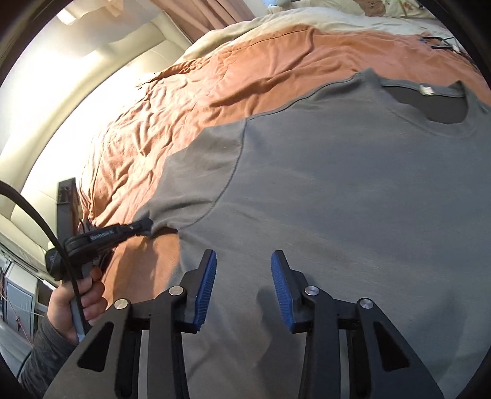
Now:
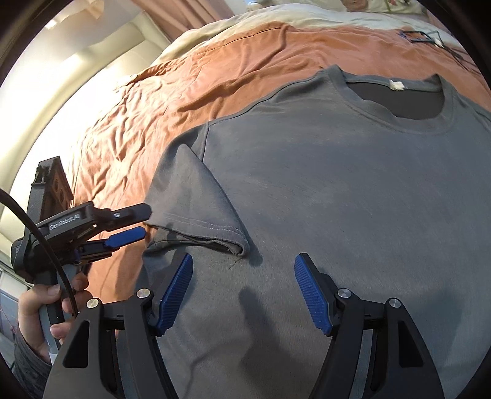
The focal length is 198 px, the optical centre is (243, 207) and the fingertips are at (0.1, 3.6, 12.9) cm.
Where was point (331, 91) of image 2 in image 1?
[369, 93]
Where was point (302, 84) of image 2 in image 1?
[341, 85]
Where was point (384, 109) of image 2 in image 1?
[418, 112]
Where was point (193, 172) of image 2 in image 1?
[231, 165]
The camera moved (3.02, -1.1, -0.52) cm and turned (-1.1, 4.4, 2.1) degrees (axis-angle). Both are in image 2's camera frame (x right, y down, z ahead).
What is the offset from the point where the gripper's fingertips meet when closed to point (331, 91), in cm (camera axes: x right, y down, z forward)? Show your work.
Match in image 1: (369, 93)
Lens distortion: too large to triangulate
Depth: about 18.9 cm
Right of the camera: about 10.5 cm
Down from the camera: about -13.9 cm
Offset = (right, down, depth) - fingertips = (10.5, -13.9, 18.9) - (0.1, 3.6, 12.9) = (10.4, -17.5, 6.0) cm
Between the fingers? no
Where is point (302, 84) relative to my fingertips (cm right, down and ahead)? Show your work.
Match in image 1: (341, 85)
Lens distortion: too large to triangulate
Depth: about 20.8 cm
Right of the camera: about 7.4 cm
Down from the camera: about -15.7 cm
Offset = (right, down, depth) - fingertips = (7.4, -15.7, 20.8) - (0.1, 3.6, 12.9) = (7.3, -19.3, 7.9) cm
Between the fingers? no
